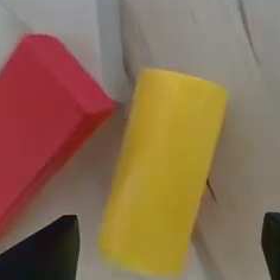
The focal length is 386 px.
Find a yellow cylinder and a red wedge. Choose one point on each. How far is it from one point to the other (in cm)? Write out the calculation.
Yellow cylinder: pixel (163, 170), depth ≈ 11.2 cm
Red wedge: pixel (6, 150), depth ≈ 11.4 cm
Offset in the image plane ≈ 4.7 cm
Depth offset = 11.4 - 11.2 = 0.2 cm
Straight-line distance = √(offset in the image plane² + depth offset²) = √(4.7² + 0.2²) = 4.7 cm
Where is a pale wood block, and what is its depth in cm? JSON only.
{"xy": [59, 7], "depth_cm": 11.2}
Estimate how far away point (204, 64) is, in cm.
13.4
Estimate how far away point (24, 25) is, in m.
0.12
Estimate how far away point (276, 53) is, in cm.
12.9
